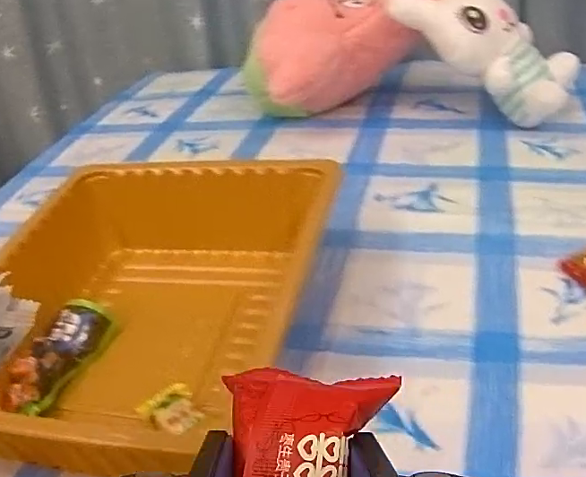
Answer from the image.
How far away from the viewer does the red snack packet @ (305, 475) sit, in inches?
5.1 inches, roughly.

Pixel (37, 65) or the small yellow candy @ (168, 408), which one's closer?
It looks like the small yellow candy @ (168, 408) is nearer.

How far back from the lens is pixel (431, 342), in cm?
I'd estimate 39.6 centimetres.

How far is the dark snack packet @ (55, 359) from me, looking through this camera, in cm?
Looks like 39.1 centimetres.

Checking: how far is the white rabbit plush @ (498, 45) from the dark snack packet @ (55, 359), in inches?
They're about 18.8 inches apart.

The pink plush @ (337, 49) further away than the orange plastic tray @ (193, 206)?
Yes.

